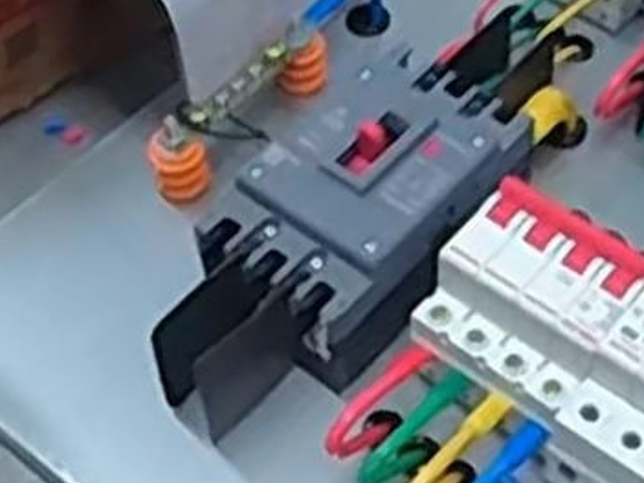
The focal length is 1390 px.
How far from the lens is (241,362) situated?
0.533 meters

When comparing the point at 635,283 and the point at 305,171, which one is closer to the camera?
the point at 635,283

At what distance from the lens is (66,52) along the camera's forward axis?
0.703 m

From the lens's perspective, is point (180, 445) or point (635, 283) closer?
point (635, 283)

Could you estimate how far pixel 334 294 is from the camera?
0.537 m

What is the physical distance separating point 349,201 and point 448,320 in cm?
6.1

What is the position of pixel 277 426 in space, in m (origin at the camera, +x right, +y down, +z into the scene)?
(-0.018, 0.075, 0.564)

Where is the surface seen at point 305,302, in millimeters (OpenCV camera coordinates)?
(-6, 23, 539)

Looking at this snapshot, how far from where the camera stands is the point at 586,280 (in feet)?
1.690

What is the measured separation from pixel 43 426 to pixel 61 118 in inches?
7.67

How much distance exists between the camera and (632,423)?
0.495m

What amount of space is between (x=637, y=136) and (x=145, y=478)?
27.3cm

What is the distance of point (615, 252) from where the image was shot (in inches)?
20.24

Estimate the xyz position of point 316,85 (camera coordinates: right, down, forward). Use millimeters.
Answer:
(-3, -76, 677)

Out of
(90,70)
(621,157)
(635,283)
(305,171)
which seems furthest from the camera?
(90,70)

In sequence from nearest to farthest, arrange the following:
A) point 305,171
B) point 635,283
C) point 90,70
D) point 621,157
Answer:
point 635,283 → point 305,171 → point 621,157 → point 90,70

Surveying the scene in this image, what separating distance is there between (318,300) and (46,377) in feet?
0.419

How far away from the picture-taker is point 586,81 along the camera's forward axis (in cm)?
70.4

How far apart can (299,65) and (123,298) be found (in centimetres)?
14.2

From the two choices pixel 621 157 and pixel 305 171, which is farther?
pixel 621 157

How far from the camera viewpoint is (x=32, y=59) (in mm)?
693

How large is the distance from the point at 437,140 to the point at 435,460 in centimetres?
12.9

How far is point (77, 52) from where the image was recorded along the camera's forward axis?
70.9 cm
